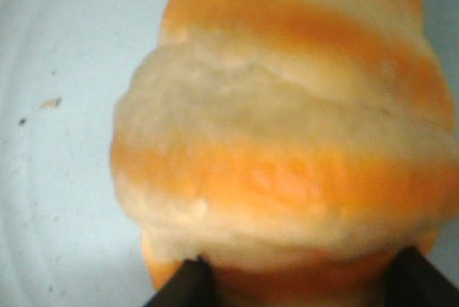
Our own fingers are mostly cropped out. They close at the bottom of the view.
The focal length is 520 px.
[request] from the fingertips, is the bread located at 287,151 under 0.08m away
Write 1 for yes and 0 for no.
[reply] 1
